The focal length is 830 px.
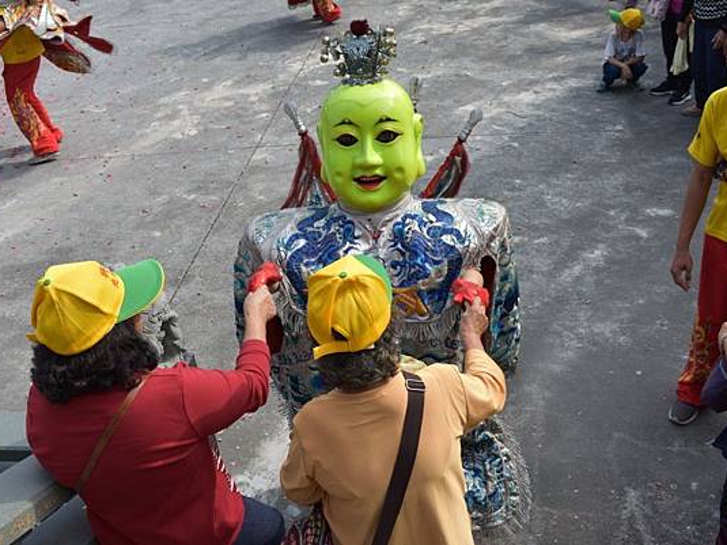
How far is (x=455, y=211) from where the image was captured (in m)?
2.66

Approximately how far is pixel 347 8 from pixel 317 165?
7768mm

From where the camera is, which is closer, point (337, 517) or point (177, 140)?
point (337, 517)

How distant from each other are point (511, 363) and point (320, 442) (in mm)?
1239

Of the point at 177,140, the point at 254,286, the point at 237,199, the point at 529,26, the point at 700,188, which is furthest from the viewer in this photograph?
the point at 529,26

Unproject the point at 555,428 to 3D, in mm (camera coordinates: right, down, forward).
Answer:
(794, 648, 3455)

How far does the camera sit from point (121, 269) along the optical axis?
227 centimetres

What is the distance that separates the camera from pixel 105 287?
2.00 m

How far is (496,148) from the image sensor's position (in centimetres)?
604

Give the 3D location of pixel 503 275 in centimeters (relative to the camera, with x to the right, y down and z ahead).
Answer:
(46, 1, 275)

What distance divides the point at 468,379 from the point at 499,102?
5.19 meters

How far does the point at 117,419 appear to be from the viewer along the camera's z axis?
1941 mm

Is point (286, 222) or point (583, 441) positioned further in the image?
point (583, 441)

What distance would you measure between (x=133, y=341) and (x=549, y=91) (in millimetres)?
5656

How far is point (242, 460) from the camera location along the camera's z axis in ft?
11.5

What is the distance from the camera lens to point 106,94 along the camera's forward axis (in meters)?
8.37

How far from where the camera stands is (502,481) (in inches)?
115

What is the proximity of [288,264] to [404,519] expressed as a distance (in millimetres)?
985

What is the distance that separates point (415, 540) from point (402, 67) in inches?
260

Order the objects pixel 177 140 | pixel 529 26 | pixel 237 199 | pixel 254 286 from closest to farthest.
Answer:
pixel 254 286
pixel 237 199
pixel 177 140
pixel 529 26

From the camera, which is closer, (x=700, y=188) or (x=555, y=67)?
(x=700, y=188)

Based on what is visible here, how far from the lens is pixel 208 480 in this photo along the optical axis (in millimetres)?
2146

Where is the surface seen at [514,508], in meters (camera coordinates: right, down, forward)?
(0.53, 0.84, 2.95)
